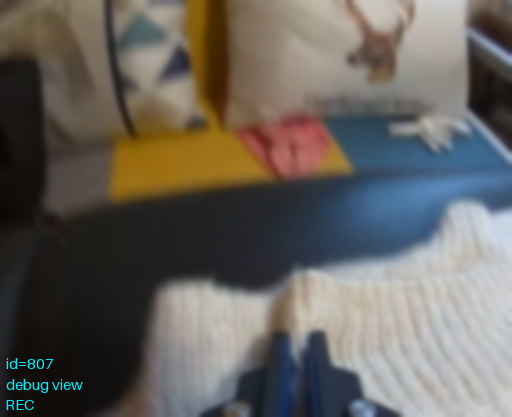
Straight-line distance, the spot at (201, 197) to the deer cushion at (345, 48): 446 mm.
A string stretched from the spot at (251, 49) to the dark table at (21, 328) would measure 506 mm.
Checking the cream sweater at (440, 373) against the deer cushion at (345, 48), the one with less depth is the cream sweater.
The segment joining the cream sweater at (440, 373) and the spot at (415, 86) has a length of 608 mm.
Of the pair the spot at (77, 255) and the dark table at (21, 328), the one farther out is the spot at (77, 255).
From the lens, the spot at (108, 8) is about 417 mm away.
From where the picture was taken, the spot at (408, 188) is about 204 mm away.
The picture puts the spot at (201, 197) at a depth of 200 mm.
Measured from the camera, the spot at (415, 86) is 575 mm away.
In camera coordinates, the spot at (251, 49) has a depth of 518 mm.
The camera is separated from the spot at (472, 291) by 126 mm.
